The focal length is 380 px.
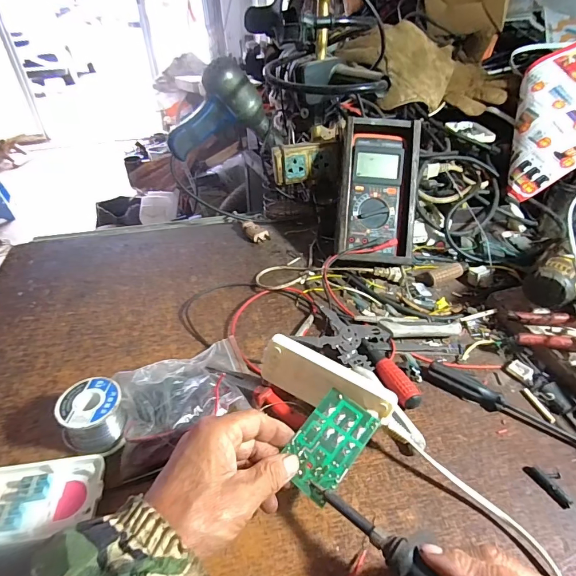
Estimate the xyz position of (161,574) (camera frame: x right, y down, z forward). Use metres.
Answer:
(-0.071, 0.161, 0.215)

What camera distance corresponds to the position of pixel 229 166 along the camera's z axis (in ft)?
6.08

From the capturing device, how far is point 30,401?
1.280 feet

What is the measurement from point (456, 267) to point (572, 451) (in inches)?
10.87

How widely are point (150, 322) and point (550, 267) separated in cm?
47.5

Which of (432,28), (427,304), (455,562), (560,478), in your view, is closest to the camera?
(455,562)

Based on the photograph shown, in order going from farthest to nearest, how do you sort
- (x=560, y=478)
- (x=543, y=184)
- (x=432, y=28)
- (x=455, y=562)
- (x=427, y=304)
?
(x=432, y=28) → (x=543, y=184) → (x=427, y=304) → (x=560, y=478) → (x=455, y=562)

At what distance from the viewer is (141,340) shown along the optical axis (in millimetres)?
458

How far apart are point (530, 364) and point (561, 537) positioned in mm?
180

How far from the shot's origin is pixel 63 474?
32.4 centimetres

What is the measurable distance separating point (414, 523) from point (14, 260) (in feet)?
2.08

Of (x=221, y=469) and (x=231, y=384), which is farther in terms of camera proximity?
(x=231, y=384)

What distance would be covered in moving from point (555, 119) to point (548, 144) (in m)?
0.05

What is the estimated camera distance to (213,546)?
0.773 feet

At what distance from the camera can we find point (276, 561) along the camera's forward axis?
0.28 meters

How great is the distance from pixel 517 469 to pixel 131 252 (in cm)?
56.6

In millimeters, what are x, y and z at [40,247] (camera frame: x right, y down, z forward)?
(-396, -65, 613)

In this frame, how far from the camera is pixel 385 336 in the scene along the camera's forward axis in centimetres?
45.1

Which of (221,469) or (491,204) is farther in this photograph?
(491,204)

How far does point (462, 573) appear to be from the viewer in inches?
8.83

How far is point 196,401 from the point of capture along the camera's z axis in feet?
1.19

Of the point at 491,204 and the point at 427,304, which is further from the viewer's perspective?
the point at 491,204

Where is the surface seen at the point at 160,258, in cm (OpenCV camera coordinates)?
(-19.7, -4.5, 59.1)
